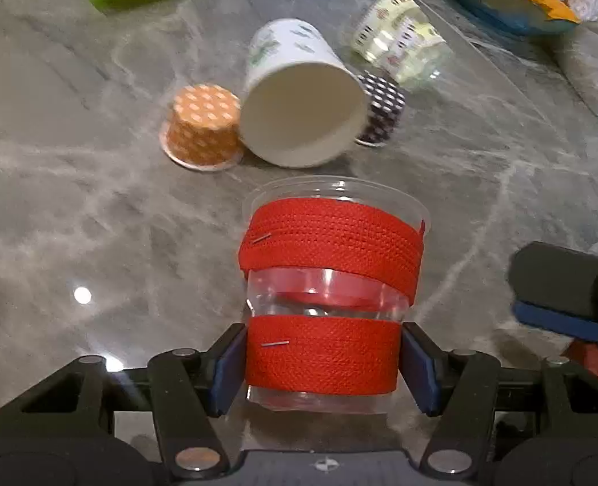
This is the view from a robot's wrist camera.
Which is further into the scene, pixel (138, 333) or pixel (347, 168)?
pixel (347, 168)
Can you tell how far pixel (50, 198) is from the camera (millimeters)? Just the number.
197
Going by depth from the camera, is pixel (331, 265) the nearer one relative to pixel (160, 222)? (Y/N)
Y
How far apart are pixel (258, 315) and pixel (347, 168) in real space, point to point (millimeters)? Just the number.
153
Identify the one closer to the camera: pixel (258, 315) or pixel (156, 146).
pixel (258, 315)
